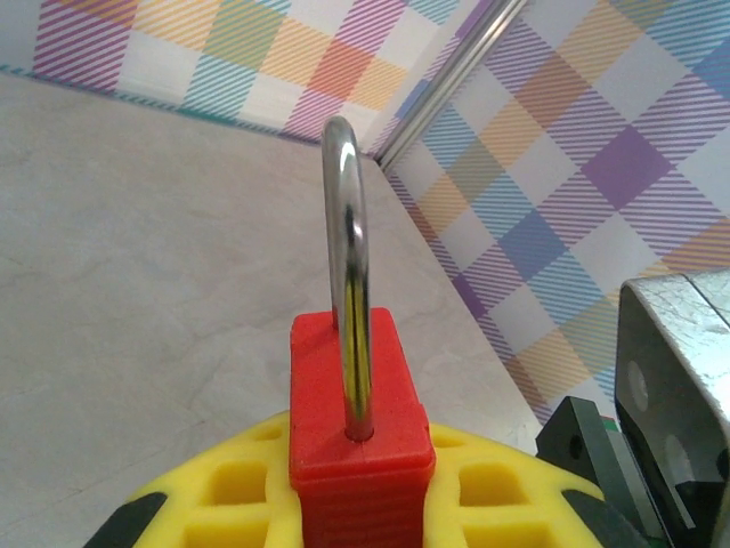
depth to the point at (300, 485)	6.2 centimeters
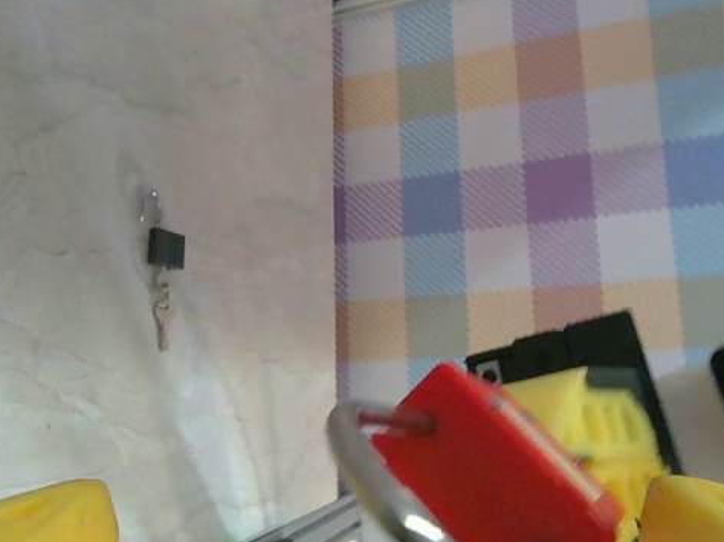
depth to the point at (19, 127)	36.9 centimeters
